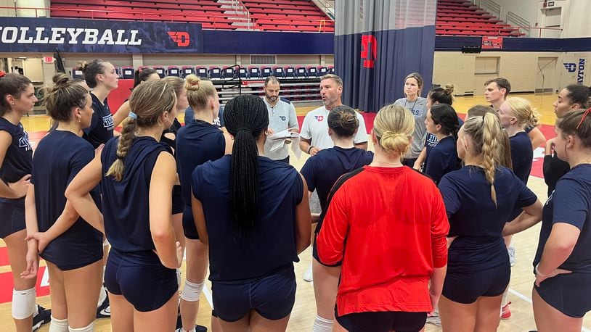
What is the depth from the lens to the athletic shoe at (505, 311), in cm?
312.1
